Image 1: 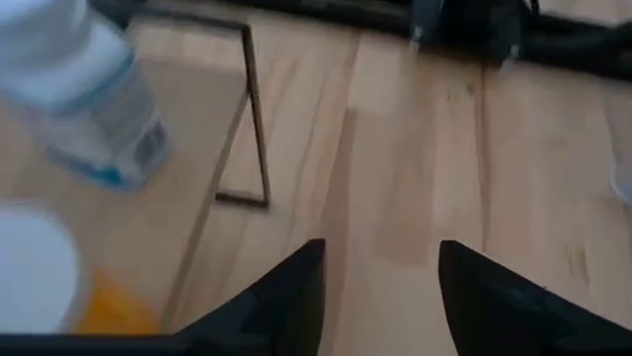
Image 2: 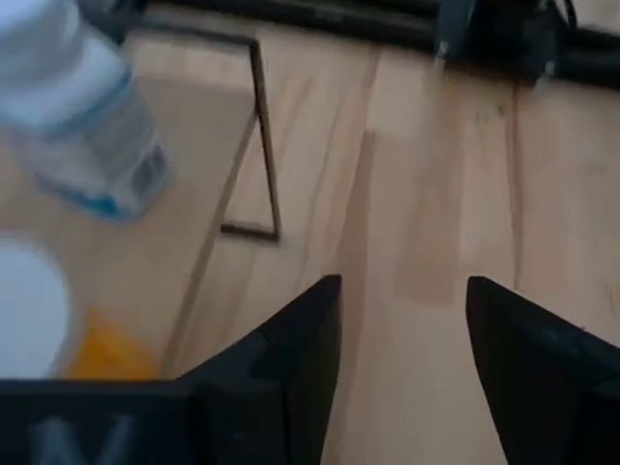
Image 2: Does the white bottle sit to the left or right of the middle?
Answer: Left.
